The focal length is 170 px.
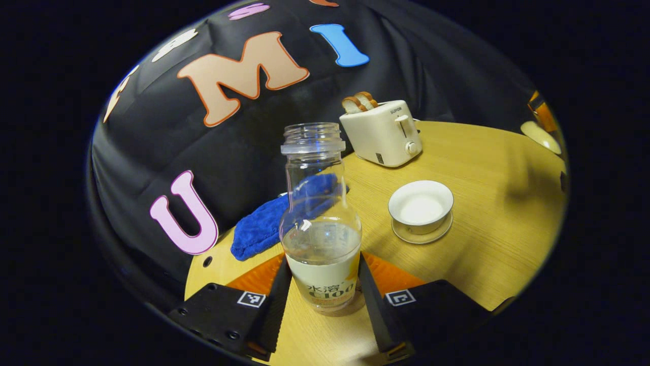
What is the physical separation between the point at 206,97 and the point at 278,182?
0.38 m

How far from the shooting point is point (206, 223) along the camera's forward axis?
0.40 meters

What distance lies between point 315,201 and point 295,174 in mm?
21

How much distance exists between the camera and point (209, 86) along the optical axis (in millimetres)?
282

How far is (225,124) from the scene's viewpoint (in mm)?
358

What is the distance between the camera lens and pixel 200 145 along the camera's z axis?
0.35m

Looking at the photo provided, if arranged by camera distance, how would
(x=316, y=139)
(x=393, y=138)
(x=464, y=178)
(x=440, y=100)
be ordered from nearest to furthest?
(x=316, y=139) < (x=464, y=178) < (x=393, y=138) < (x=440, y=100)

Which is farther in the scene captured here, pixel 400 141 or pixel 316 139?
pixel 400 141

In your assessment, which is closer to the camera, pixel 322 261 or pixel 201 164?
pixel 322 261

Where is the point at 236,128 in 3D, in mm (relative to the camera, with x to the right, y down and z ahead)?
(-246, -179, 376)

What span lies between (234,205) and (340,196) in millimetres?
482

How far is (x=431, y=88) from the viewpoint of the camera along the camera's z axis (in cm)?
43.7

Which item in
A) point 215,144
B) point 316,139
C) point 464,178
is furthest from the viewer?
point 215,144

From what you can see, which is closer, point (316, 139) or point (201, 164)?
point (316, 139)

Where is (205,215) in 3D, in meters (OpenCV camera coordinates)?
(-0.378, 0.109, 0.403)

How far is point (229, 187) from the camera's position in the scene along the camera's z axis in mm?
438

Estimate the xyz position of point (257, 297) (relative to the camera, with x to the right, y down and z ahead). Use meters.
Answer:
(-0.036, 0.067, 0.060)

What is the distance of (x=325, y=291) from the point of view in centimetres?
10.1

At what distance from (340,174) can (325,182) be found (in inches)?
0.45

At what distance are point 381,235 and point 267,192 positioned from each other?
0.39 metres

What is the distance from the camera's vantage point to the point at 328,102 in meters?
0.47

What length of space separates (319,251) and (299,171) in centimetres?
5.6

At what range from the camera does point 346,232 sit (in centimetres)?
9.7
